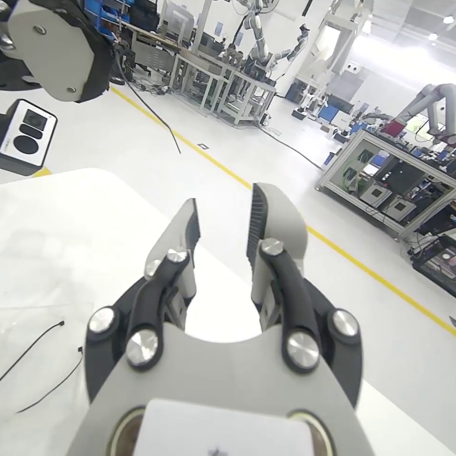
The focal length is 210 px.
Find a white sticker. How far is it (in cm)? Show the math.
Location: (178, 432)
Opposite edges: (139, 431), (309, 431)
Apparent span = 309 - 139 = 170 px
Actual span ~ 3.4 cm
Distance from the camera = focal length * actual span / apparent span = 210 * 3.4 / 170 = 4.2 cm
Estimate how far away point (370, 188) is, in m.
2.68
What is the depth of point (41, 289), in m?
0.28
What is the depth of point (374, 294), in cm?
165.9
